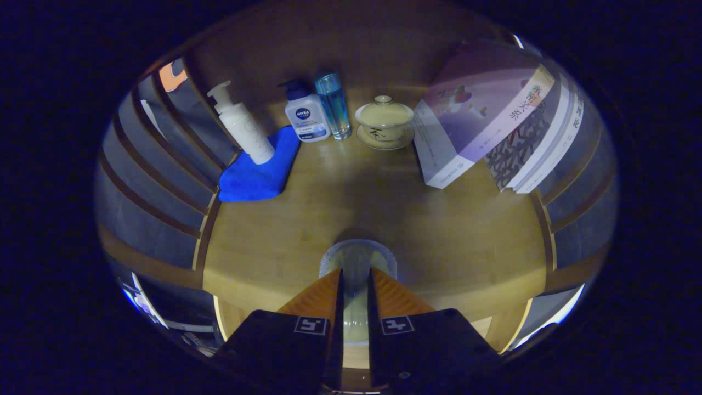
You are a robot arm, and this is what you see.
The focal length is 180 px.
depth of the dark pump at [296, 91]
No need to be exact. I'd say 7 inches.
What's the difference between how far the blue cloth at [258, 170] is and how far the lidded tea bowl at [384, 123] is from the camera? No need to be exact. by 2 inches
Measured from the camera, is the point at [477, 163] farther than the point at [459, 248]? yep
